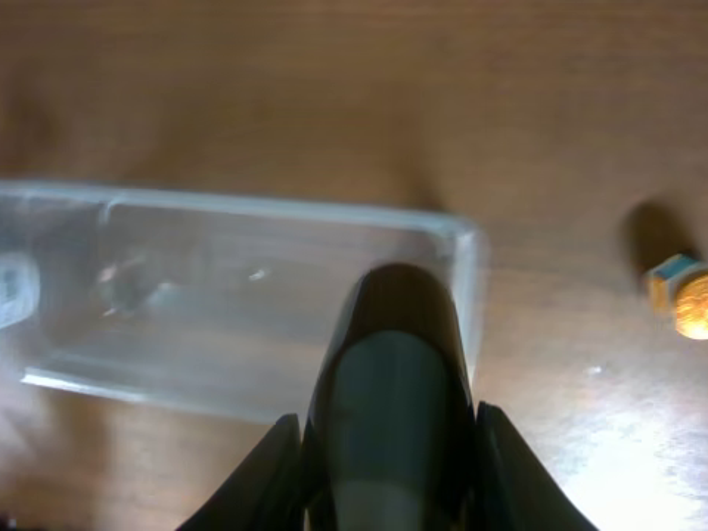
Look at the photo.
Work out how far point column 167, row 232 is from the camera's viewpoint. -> 0.395 m
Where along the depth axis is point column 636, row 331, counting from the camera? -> 0.337 m
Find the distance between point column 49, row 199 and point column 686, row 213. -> 0.493 m
